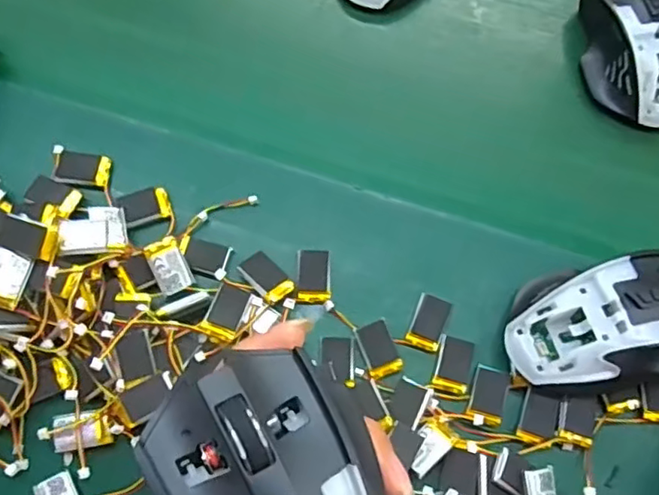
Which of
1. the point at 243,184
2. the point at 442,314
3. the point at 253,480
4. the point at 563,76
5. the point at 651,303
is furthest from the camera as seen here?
the point at 563,76

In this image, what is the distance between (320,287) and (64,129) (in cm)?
20.1

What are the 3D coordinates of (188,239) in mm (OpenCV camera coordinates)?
(-87, -3, 377)

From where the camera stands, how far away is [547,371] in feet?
1.074

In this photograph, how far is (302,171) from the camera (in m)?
0.402

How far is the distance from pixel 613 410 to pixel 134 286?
0.955ft

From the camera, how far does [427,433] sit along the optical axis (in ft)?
1.075

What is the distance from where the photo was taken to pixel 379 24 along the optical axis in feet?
1.501

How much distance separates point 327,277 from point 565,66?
232 mm

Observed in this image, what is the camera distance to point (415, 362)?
1.149 feet

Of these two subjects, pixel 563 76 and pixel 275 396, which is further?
pixel 563 76

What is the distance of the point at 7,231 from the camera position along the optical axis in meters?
0.344

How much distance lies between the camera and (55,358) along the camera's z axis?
345mm

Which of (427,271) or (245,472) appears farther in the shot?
(427,271)

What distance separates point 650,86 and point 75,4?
0.407 meters

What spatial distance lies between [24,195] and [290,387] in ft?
0.919

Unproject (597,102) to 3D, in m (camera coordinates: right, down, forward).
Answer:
(0.186, -0.098, 0.430)

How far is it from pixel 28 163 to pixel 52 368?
0.446ft

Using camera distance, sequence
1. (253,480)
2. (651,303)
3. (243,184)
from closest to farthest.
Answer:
(253,480) → (651,303) → (243,184)

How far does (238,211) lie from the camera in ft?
1.275

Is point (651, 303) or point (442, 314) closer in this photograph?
point (651, 303)

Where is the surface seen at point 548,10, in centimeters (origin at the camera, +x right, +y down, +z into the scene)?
(15.9, -16.9, 45.7)

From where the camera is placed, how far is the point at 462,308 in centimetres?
36.1
